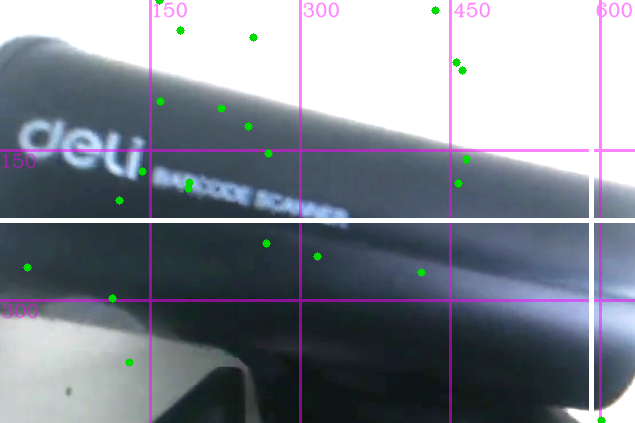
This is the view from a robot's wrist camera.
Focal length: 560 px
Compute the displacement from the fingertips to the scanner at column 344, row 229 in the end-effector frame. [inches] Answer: left 0.2 inches / up 1.9 inches / back 1.0 inches
